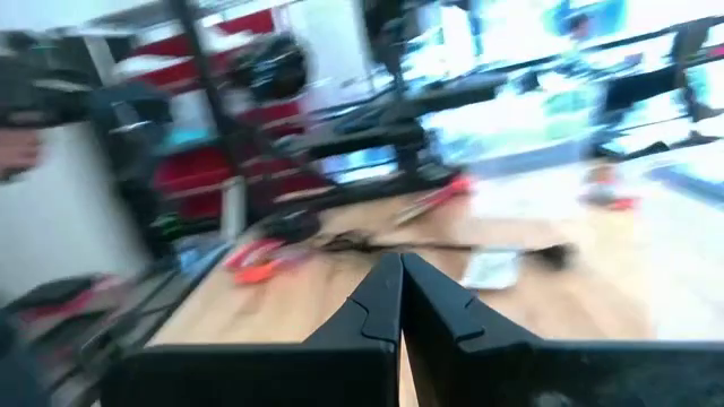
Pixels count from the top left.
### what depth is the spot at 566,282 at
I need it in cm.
38 cm.

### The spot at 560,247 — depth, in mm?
442 mm.

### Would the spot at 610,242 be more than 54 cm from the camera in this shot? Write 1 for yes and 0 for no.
0

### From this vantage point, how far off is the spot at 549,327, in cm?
33 cm.

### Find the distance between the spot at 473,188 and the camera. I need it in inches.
28 in.

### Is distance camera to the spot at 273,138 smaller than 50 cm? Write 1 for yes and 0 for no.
0

